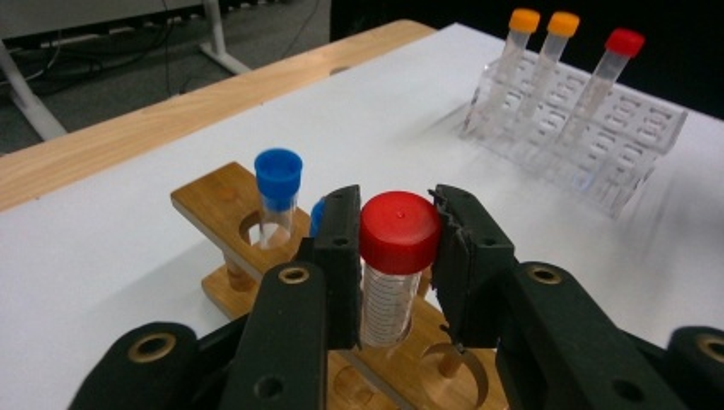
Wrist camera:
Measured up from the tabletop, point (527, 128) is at 0.036 metres.
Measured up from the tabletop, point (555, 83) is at 0.068 metres.
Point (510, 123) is 0.034 metres above the tabletop.
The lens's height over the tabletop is 0.206 metres.
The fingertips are 0.121 metres off the tabletop.
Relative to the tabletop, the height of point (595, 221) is 0.000 metres.
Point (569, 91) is 0.066 metres above the tabletop.
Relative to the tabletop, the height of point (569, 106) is 0.067 metres.
